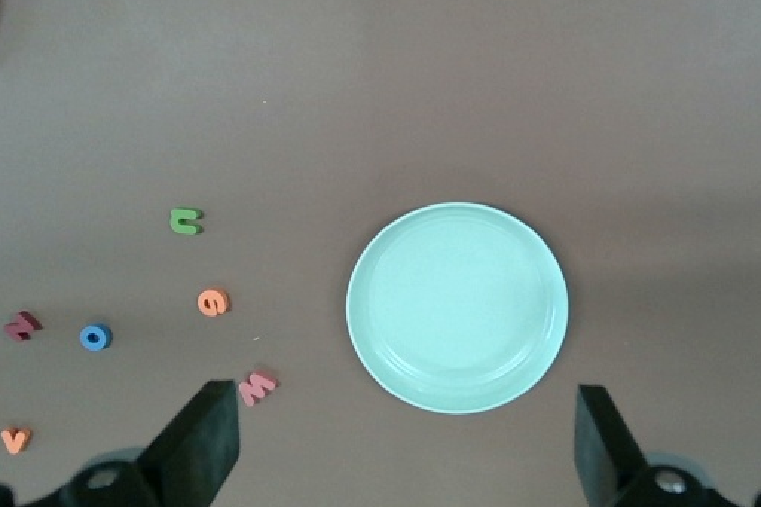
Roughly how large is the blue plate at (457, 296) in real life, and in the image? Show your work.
Actual size ≈ 19.8 cm
Opposite edges: (347, 307), (567, 307)
Size in pixels = 567 - 347 = 220 px
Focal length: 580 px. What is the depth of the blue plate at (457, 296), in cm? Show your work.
Depth = focal length * actual size / size in pixels = 580 * 19.8 / 220 = 52.2 cm
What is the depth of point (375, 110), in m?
0.514
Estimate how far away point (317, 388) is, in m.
0.555
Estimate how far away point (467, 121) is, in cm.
51.4
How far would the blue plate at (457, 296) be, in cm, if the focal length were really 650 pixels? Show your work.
Depth = focal length * actual size / size in pixels = 650 * 19.8 / 220 = 58.5 cm
